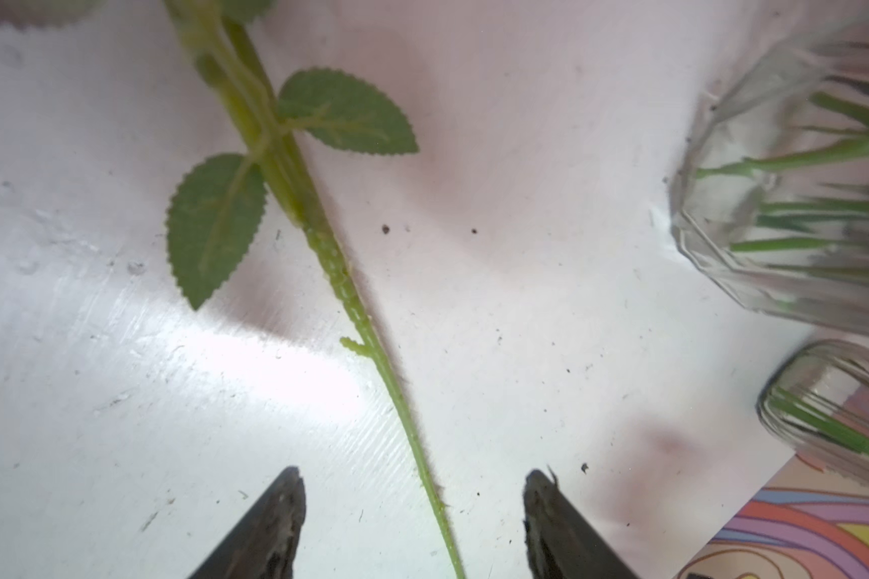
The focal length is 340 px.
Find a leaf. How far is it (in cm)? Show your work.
Pixel: (334, 105)
Edges: (283, 86), (416, 143)
Size in the image = √((416 − 283)² + (143 − 86)²) = 145 px
Physical size ≈ 3.9 cm
Distance = focal length × physical size ÷ size in the image = 340 × 3.9 ÷ 145 = 9.1 cm
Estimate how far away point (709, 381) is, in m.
0.26
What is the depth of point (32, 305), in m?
0.09
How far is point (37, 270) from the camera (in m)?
0.08
